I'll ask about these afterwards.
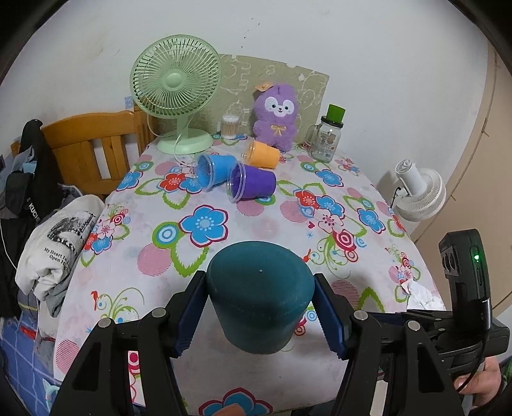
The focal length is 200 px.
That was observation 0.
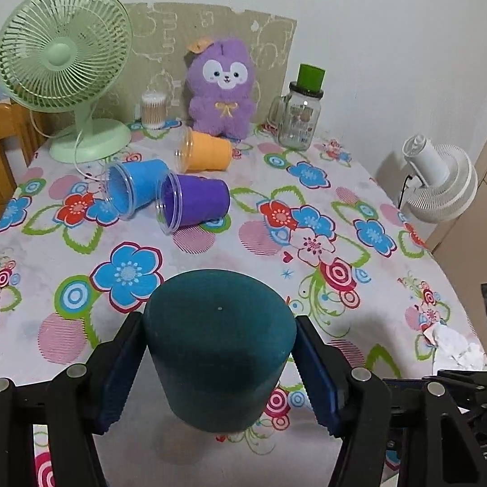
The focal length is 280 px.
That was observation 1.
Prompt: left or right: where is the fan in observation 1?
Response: right

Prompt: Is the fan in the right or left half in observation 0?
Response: left

